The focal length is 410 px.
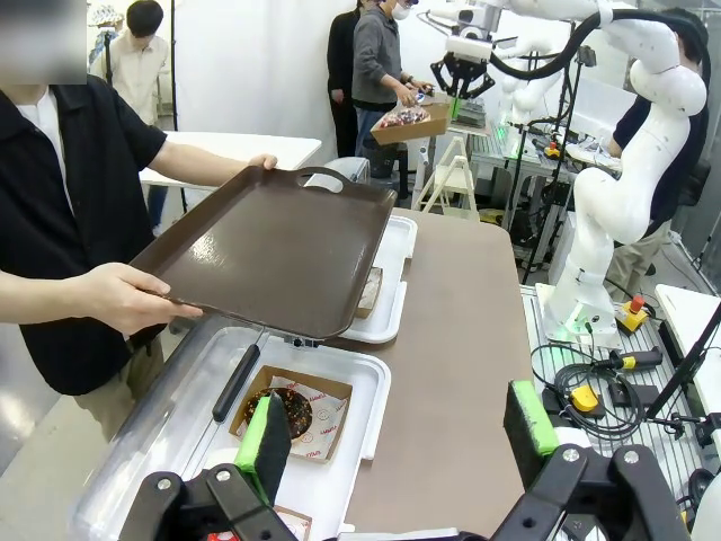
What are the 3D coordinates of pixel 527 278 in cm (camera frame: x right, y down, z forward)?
(111.3, 1.8, 254.2)

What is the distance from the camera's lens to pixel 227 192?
65.1 centimetres

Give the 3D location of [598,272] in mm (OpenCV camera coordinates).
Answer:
(577, -10, 868)

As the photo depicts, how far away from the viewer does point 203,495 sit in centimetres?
8.7

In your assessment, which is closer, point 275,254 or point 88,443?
point 275,254

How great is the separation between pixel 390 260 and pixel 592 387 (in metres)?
0.56

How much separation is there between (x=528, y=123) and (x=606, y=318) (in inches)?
69.29

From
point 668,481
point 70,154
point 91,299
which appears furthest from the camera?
point 668,481

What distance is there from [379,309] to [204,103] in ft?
8.39

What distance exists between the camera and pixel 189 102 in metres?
2.57

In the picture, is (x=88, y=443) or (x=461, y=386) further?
(x=88, y=443)

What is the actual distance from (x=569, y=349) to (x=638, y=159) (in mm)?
485

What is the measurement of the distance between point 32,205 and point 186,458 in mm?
403

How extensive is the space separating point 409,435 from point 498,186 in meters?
2.60

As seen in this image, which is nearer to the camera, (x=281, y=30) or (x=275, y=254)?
(x=275, y=254)

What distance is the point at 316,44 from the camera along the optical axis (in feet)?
9.04

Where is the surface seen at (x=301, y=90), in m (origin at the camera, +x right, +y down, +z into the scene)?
(-0.449, -1.440, 2.932)

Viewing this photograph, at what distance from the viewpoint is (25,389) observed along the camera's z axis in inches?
58.09

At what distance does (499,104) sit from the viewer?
8.560 feet

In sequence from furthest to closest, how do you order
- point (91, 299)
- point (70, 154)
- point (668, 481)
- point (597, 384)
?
point (597, 384) → point (668, 481) → point (70, 154) → point (91, 299)

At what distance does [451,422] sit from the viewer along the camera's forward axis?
0.58m

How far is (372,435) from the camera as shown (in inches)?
20.54

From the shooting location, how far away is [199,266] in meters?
0.53
